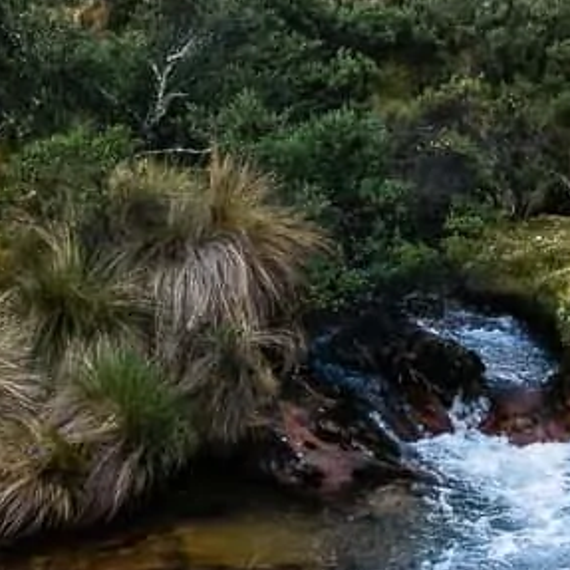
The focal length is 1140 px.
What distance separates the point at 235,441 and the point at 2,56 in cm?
562

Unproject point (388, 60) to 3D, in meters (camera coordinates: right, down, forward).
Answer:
(1.85, -4.01, 20.02)

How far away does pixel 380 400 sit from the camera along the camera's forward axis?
1144cm

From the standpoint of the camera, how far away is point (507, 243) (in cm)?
1606

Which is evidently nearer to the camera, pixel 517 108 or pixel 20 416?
pixel 20 416

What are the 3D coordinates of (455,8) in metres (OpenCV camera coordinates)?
(3.28, -5.30, 21.36)

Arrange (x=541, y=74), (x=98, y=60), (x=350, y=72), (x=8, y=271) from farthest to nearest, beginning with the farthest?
1. (x=541, y=74)
2. (x=350, y=72)
3. (x=98, y=60)
4. (x=8, y=271)

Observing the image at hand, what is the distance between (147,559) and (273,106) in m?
7.64

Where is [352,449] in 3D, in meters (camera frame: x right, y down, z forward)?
(0.61, 1.47, 10.41)

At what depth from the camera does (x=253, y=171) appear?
38.2ft

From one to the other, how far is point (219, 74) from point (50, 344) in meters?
5.26

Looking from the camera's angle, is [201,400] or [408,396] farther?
[408,396]

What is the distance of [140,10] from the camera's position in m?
15.5

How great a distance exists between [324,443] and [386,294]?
2.17m

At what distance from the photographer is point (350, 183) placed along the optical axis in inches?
479

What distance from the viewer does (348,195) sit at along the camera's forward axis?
12178mm

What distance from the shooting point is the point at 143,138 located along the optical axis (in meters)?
13.1

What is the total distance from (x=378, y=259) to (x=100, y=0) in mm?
8964

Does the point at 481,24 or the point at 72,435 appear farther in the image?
the point at 481,24

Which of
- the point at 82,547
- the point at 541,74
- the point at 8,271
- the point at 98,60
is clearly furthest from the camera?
the point at 541,74

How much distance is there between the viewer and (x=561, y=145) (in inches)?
726

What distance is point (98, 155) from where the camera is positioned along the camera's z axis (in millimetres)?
10787

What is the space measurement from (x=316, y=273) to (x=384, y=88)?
9.18 m
